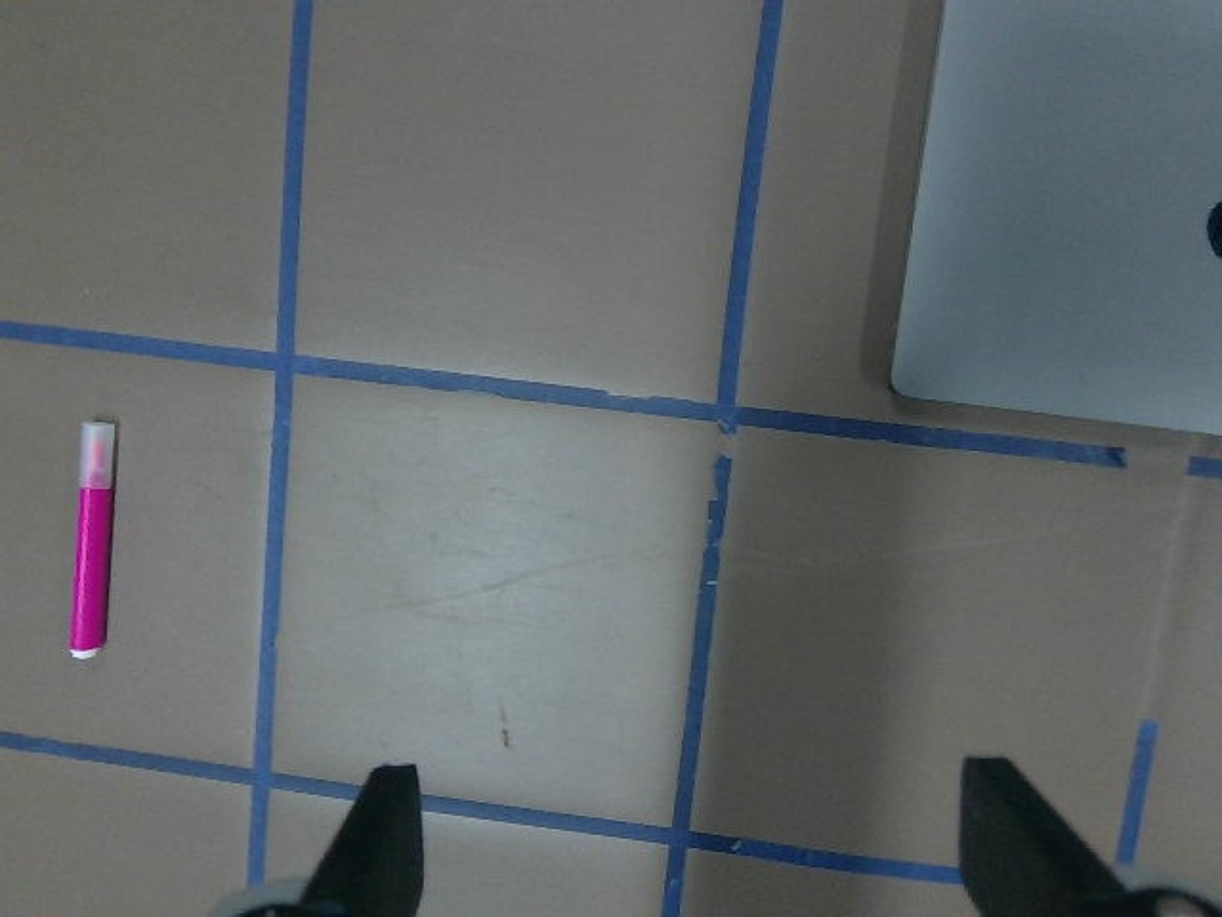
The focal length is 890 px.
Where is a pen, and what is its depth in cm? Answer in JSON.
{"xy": [96, 507], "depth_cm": 48.8}
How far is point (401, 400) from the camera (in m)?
0.477
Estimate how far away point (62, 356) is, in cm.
48.6
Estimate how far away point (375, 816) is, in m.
0.127
